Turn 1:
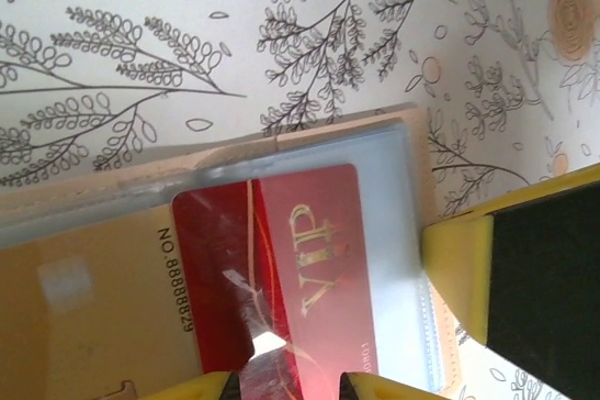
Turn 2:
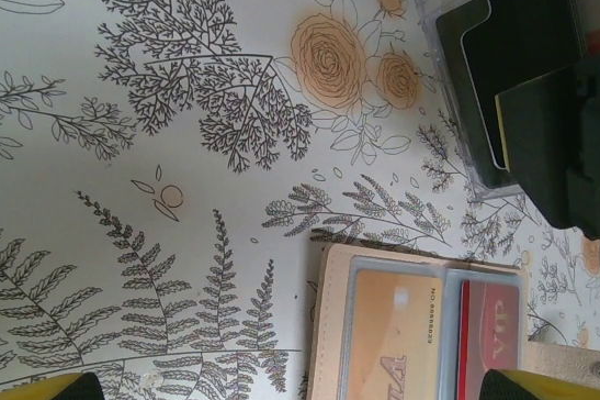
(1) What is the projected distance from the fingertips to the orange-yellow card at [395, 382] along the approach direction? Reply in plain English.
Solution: 6.5 cm.
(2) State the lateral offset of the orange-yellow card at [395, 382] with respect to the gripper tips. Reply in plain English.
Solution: For the orange-yellow card at [395, 382]: 4.6 cm right.
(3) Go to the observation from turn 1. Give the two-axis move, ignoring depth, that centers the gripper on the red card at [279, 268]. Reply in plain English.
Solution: It needs 0.3 cm left and 1.6 cm up.
